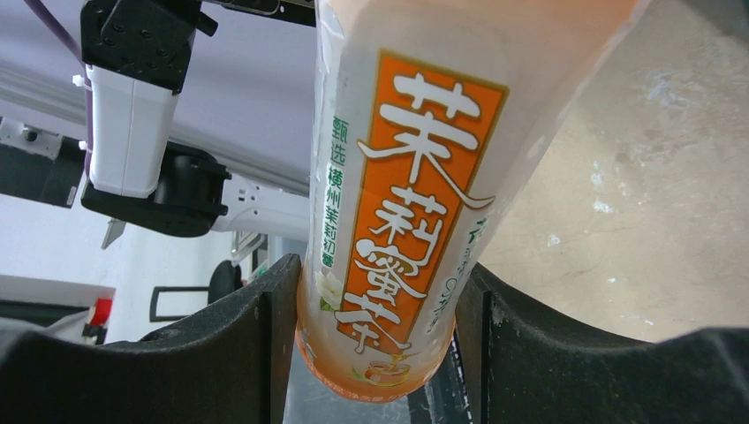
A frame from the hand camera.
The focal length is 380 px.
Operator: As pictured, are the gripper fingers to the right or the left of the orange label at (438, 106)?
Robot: left
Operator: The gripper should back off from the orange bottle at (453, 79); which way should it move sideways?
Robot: left
